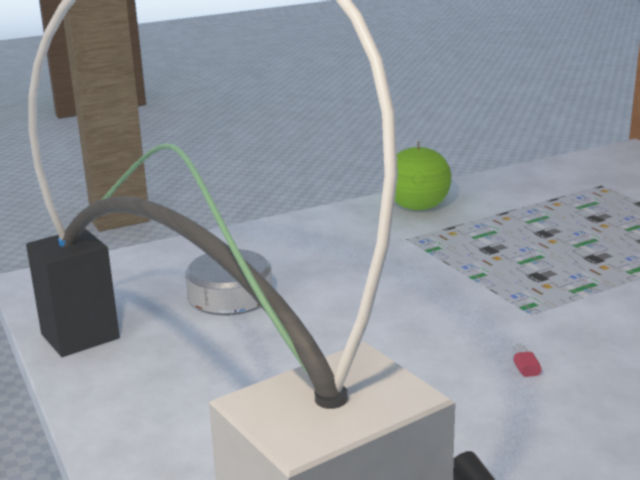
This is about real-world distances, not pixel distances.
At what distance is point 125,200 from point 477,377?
0.328 m

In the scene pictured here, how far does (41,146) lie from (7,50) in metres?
1.610

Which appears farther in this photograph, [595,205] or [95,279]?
[595,205]

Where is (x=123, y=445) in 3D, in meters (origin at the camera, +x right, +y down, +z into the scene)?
(-0.152, 0.159, 0.748)

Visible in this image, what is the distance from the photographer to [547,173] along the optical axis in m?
1.259

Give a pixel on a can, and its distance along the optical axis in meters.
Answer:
(220,287), 0.918 meters

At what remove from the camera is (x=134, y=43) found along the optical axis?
146.09 inches

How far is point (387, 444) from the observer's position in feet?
1.649

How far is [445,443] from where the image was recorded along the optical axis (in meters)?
0.530

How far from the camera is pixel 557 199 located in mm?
1176

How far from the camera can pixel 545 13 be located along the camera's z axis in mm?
5212

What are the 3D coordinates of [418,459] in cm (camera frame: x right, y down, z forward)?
(5.3, 11.8, 52.1)

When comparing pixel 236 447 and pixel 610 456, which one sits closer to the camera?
pixel 236 447

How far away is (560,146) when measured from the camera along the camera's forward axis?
10.618 ft

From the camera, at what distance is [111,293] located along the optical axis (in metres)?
0.876

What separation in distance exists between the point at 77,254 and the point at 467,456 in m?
0.407

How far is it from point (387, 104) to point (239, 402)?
179 millimetres

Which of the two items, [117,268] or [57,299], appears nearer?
[57,299]
